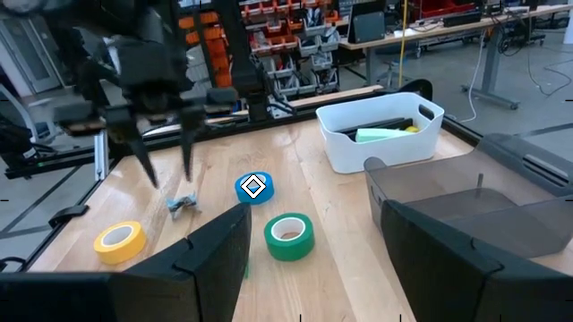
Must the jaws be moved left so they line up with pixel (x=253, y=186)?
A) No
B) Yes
B

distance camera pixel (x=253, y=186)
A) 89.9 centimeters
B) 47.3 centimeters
B

